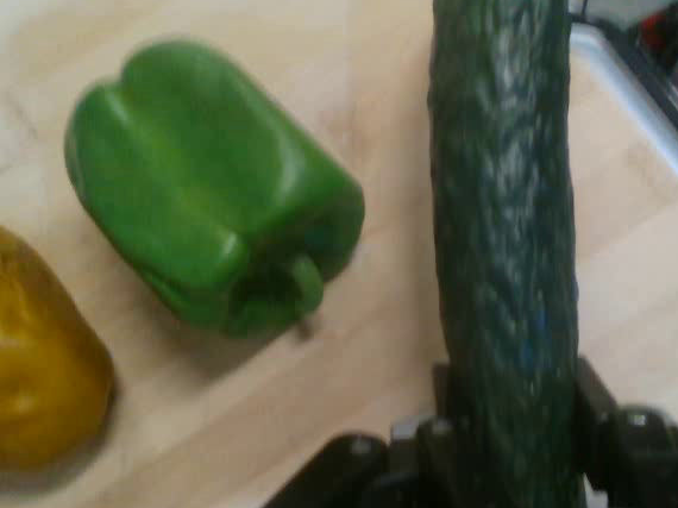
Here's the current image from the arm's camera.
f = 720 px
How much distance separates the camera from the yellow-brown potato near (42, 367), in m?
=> Approx. 0.205 m.
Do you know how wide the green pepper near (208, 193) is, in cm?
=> Approx. 5.7 cm.
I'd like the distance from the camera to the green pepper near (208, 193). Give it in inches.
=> Approx. 7.4 in.
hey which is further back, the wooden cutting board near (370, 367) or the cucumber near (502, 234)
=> The wooden cutting board.
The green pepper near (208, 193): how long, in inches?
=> Approx. 3.5 in.
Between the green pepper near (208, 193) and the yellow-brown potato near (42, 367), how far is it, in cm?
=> Approx. 7.2 cm.
